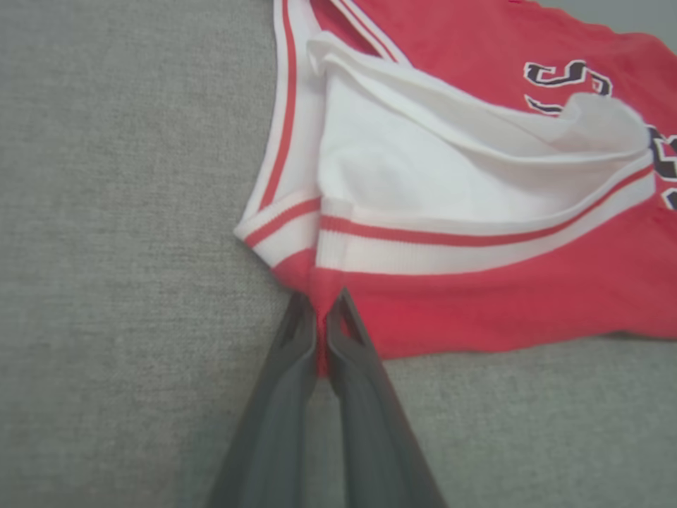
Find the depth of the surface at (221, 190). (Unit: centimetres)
approximately 11.1 cm
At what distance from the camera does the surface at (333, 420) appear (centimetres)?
approximately 9.2 cm
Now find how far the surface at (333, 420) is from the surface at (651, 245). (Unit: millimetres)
approximately 158 mm
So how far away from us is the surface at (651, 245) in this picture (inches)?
approximately 5.9 in
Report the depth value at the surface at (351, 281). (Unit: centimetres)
approximately 10.3 cm
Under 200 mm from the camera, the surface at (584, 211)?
yes
